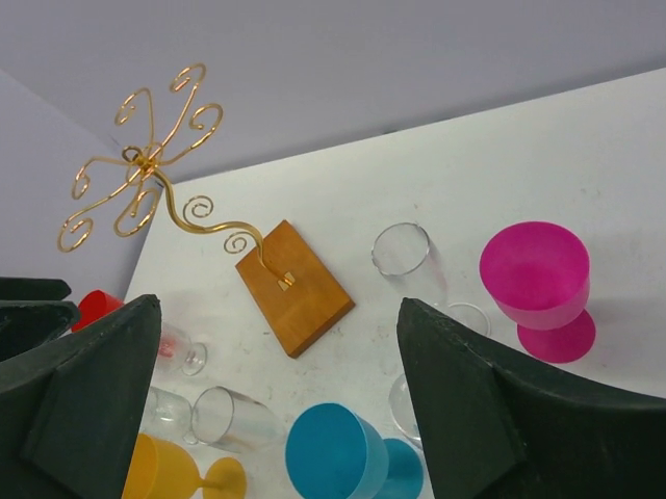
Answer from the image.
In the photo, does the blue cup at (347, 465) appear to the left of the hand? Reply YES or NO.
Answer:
NO
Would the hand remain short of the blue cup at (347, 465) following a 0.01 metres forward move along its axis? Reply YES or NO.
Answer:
YES
